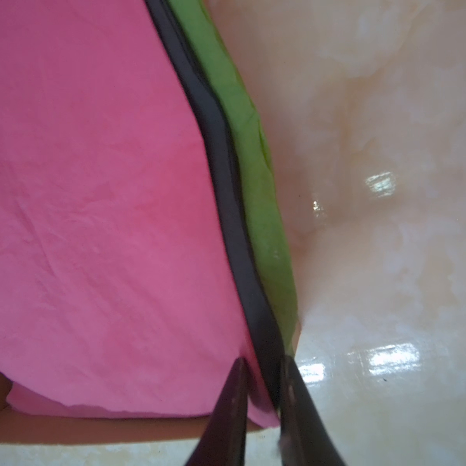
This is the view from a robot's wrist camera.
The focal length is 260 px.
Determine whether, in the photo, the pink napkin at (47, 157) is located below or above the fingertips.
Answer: above
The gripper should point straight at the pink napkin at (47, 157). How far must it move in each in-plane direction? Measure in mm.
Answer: left by 93; up by 62
